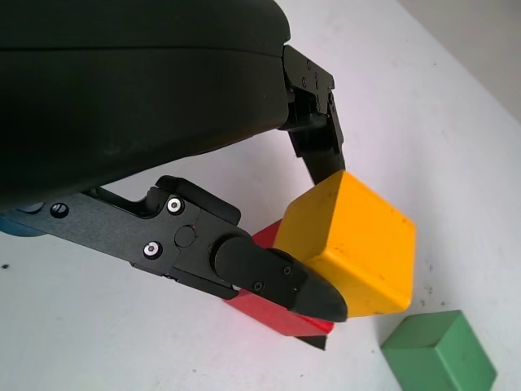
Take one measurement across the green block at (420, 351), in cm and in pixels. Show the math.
Physical span ≈ 6.5 cm
Edge pixels: (383, 351), (483, 351)
Apparent span = 483 - 383 = 100 px
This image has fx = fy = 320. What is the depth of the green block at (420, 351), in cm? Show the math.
Distance from the camera = focal length · physical span / apparent span = 320 · 6.5 / 100 = 20.8 cm
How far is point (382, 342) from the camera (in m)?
0.232
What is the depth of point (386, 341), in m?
0.232
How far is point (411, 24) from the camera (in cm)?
49.4
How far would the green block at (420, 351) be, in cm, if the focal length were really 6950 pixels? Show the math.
Distance from the camera = focal length · physical span / apparent span = 6950 · 6.5 / 100 = 451.8 cm
